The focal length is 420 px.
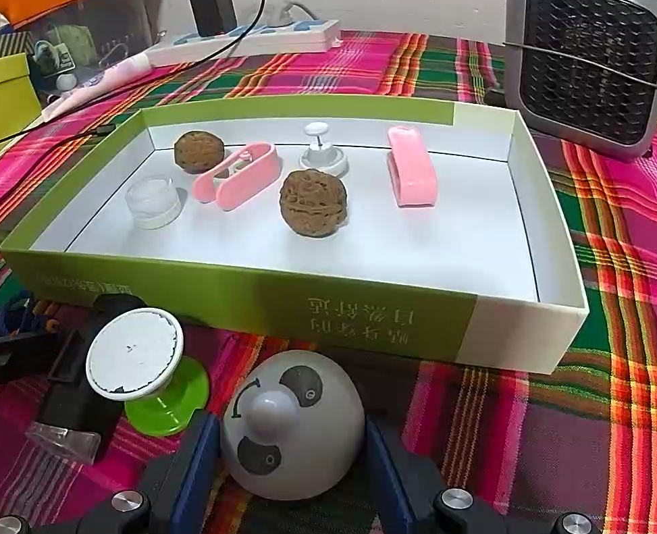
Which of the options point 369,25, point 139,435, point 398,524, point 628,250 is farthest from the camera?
point 369,25

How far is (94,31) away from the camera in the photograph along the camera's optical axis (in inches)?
18.93

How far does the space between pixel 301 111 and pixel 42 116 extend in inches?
16.48

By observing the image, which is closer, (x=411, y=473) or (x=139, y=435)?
(x=411, y=473)

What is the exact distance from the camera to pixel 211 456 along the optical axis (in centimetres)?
9.8

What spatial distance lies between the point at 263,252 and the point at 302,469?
10.5 centimetres

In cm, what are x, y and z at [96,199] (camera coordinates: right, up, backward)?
(-13.8, 4.4, -22.0)

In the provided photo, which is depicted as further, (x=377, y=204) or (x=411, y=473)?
(x=377, y=204)

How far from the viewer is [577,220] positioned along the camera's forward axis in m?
0.193

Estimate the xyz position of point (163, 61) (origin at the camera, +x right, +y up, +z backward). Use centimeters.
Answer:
(-20.6, 27.7, -46.8)

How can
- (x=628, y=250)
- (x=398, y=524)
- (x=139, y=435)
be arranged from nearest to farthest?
(x=398, y=524)
(x=139, y=435)
(x=628, y=250)

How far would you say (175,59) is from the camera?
1.515 ft

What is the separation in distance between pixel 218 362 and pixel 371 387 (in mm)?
56

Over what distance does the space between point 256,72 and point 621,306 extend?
371 millimetres

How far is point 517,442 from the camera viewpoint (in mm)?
116

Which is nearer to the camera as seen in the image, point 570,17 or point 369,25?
point 570,17

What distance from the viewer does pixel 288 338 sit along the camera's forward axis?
0.484 ft

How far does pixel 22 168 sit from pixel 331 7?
47.5 centimetres

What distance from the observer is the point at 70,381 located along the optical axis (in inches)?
4.67

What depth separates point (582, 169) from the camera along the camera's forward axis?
0.228 metres

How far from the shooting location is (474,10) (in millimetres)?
480

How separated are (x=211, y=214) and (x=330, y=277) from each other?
111 millimetres

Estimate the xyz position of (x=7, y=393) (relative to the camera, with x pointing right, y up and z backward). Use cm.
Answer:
(-14.1, -5.3, -13.7)
